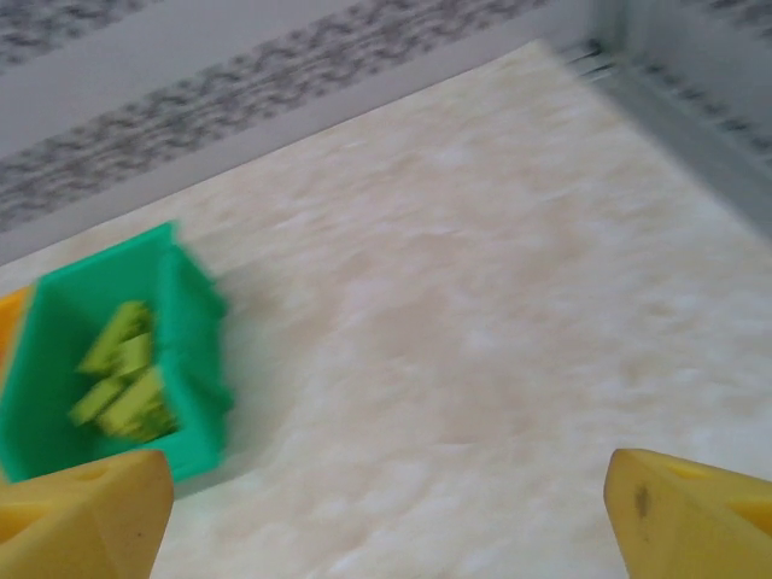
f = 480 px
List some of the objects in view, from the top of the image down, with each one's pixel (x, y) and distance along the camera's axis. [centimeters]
1. green plastic bin: [70, 304], 37.3 cm
2. orange plastic bin: [12, 305], 35.6 cm
3. yellow-green block: [132, 319], 37.2 cm
4. yellow-green block: [134, 355], 34.4 cm
5. yellow-green block: [105, 391], 33.1 cm
6. yellow-green block: [117, 419], 28.1 cm
7. yellow-green block: [153, 421], 29.1 cm

